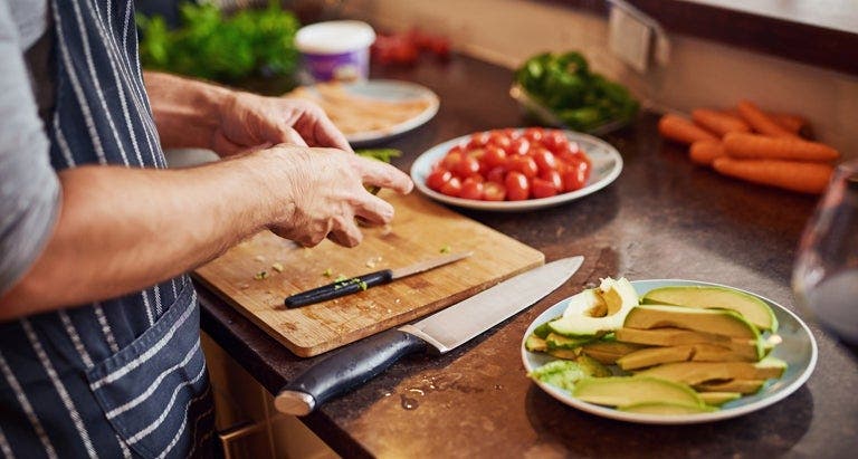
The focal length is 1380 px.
camera to the white plate at (745, 404) distance pls
Use meters. Tell me briefly. Roughly 1.03 meters from the viewpoint.
Is the distance from the camera to the large kitchen knife at (421, 337) smaller than the distance from the camera to the plate of cherry tomato at (516, 168)? Write 1 for yes and 0 for no. 1
how far away is the plate of avocado slice at (667, 352) from the camera in this shot
Use meters. Tell me briefly. About 1.06 meters.
What distance separates the small paring knife at (366, 280) from the camera? Use meters. Tell me briefly. The depth is 1.25 meters.
Assess if the spot at (267, 307) is at a larger distance from the camera than the spot at (661, 32). Write 1 for yes and 0 for no. 0
How far does the bunch of carrot at (754, 145) lie from the point of view of this shot? Use meters. Tell me briefly. About 1.43 meters.
From where this photo was taken, how far away is the spot at (247, 170)? Use meters. Tell me briefly. Roughly 1.09 meters.
